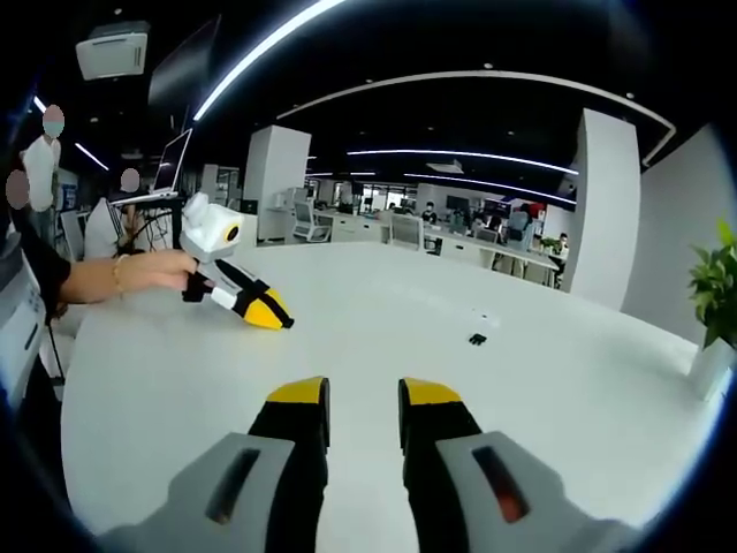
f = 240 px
Q1. Compared to the spot at (x=212, y=260), how much farther from the lens is the spot at (x=420, y=257)? Use a full sentence.
A1. The depth of the spot at (x=420, y=257) minus the depth of the spot at (x=212, y=260) comes out to 0.731 m.

Q2. For this image, determine the depth of the spot at (x=472, y=343). Tell me briefly.
A2. The depth of the spot at (x=472, y=343) is 0.332 m.

Q3. is the spot at (x=534, y=171) closer than 6.6 m to the camera
A3. yes

Q4. depth from camera for the spot at (x=329, y=225)
Tell me briefly.
A4. The camera depth at the spot at (x=329, y=225) is 3.449 m.

Q5. Compared with the spot at (x=457, y=365), is the spot at (x=471, y=244) farther from the camera?
A5. yes

Q6. What's the length of the vector from the spot at (x=420, y=257) to the spot at (x=472, y=343)? Use a full sentence.
A6. Taking depth into account, the spot at (x=420, y=257) and the spot at (x=472, y=343) are 0.694 m apart.

